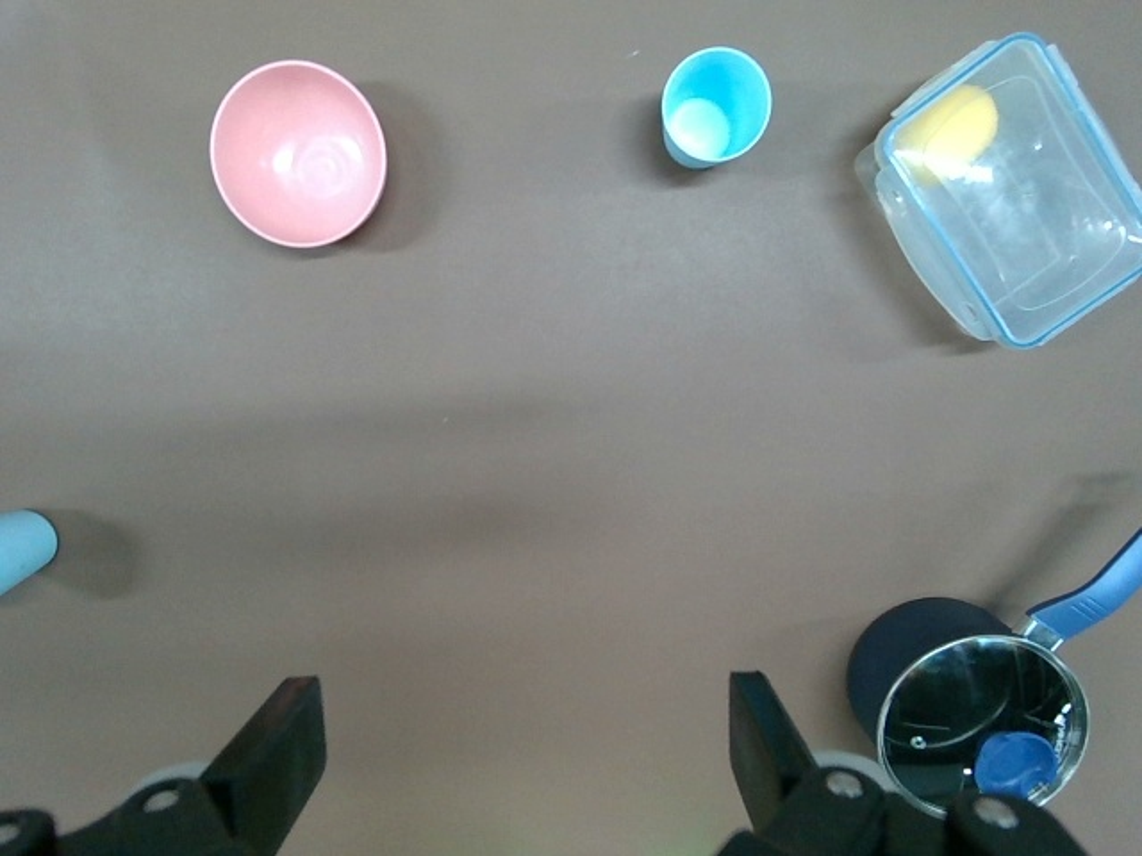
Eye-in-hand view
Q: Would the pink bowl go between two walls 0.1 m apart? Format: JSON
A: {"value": false}
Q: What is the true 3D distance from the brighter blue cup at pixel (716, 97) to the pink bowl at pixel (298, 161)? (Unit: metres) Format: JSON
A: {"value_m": 0.339}
